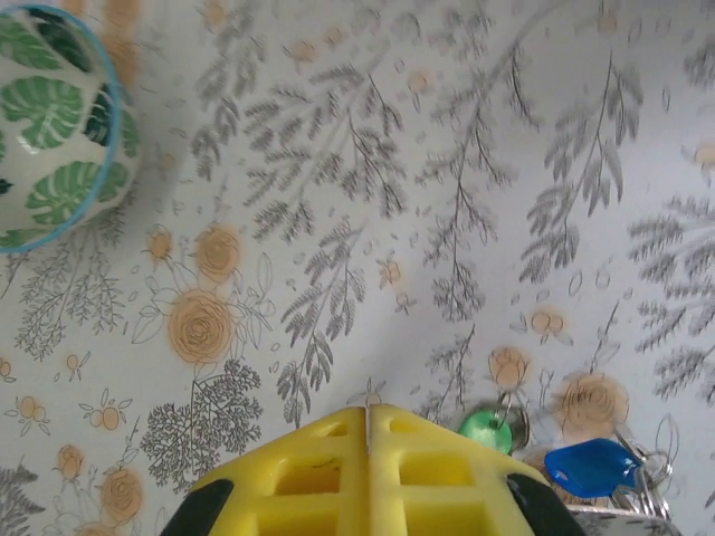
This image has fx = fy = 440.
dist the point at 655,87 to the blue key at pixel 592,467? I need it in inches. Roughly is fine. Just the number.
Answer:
7
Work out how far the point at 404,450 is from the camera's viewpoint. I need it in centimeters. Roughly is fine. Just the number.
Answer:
7
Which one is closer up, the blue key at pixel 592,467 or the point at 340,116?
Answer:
blue key at pixel 592,467
